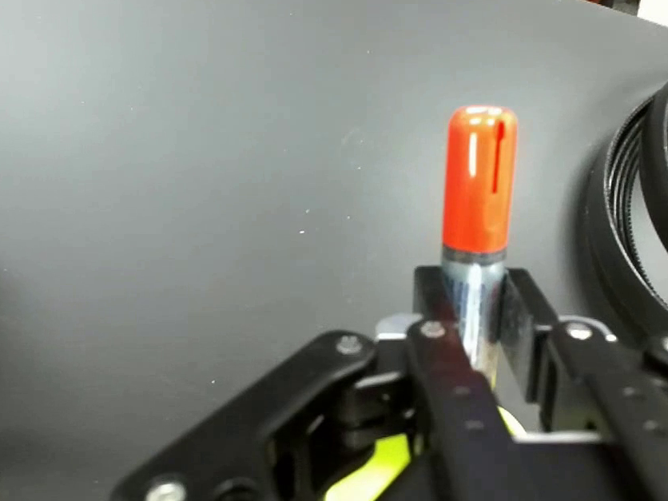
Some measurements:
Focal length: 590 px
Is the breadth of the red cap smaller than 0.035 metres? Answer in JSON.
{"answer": true}
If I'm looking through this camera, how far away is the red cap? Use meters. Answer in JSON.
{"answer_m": 0.149}
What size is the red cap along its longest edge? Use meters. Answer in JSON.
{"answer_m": 0.038}
